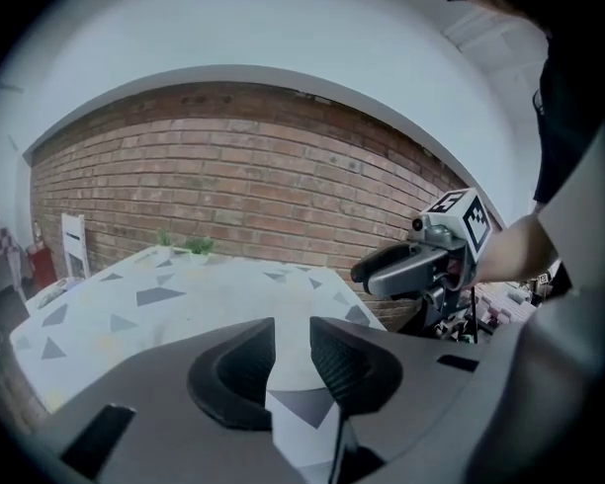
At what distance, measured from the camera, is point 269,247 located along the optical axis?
579mm

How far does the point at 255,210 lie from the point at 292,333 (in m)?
0.43

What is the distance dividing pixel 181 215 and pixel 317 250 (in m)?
0.57

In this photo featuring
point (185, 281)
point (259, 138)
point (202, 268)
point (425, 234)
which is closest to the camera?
point (425, 234)

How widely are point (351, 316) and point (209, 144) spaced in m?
0.73

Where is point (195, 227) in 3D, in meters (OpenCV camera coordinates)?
(-0.417, -0.058, 0.501)

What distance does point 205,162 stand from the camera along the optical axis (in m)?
0.45

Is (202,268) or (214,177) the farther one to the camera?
(214,177)

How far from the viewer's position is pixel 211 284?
0.35 meters

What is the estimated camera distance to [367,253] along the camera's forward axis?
67.3 cm

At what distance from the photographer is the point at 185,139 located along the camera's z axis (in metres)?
0.41

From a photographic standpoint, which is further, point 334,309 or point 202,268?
point 202,268

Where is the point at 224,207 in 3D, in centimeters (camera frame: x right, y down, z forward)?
(-28.8, -12.9, 50.9)

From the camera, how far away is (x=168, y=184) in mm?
436

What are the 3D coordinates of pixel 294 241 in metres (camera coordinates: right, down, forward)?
(-0.034, -0.002, 0.592)

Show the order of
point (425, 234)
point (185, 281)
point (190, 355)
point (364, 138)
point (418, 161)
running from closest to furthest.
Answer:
point (190, 355) → point (425, 234) → point (185, 281) → point (364, 138) → point (418, 161)

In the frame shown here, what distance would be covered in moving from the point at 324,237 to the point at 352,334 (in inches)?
21.81

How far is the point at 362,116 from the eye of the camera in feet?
1.68

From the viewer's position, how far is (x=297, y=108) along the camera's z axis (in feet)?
1.52

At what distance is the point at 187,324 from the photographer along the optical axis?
0.21m

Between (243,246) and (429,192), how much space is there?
38.59 inches

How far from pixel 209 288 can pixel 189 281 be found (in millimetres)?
71

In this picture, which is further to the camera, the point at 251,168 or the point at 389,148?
the point at 389,148
